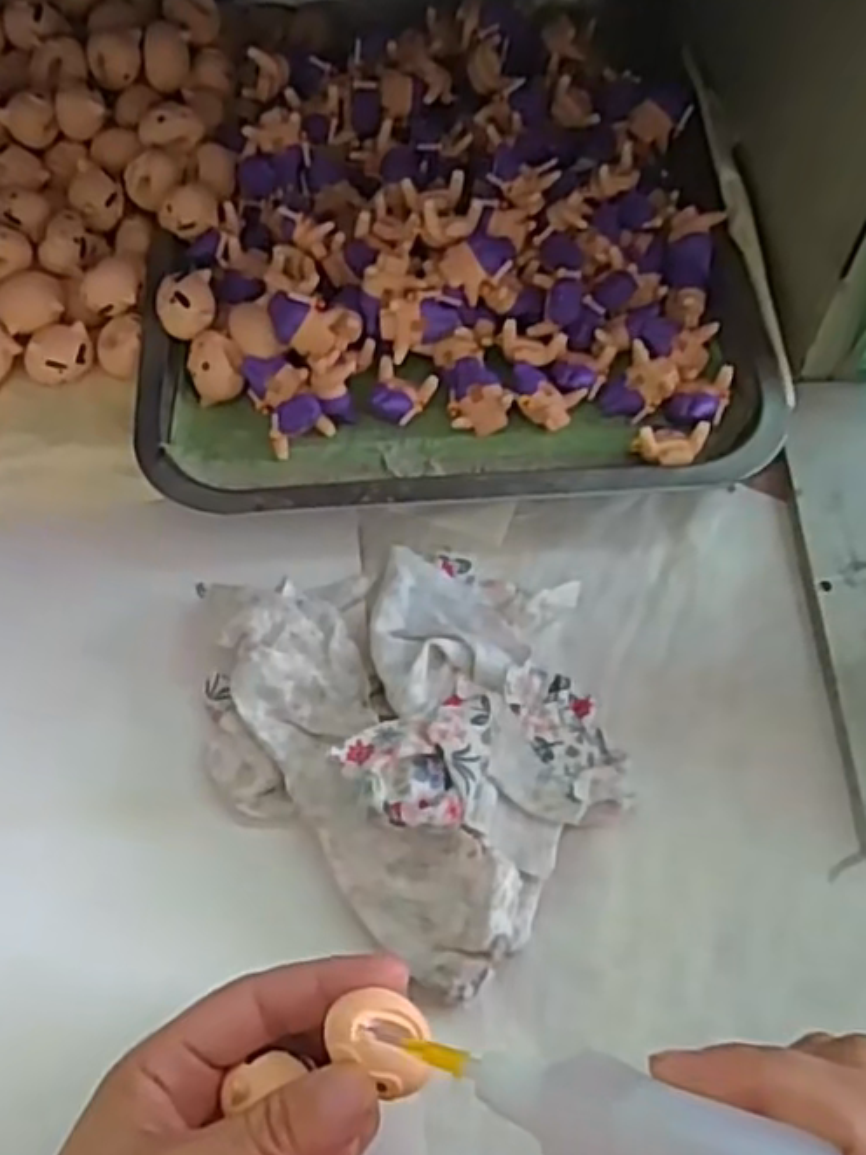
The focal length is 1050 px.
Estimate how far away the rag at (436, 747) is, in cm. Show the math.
Endpoints: (444, 555), (447, 1004)
Actual size: about 16.0 cm
Apparent size = sqrt((447 - 444)^2 + (1004 - 555)^2) = 449 px
Depth = focal length * actual size / apparent size = 1050 * 16.0 / 449 = 37.4 cm
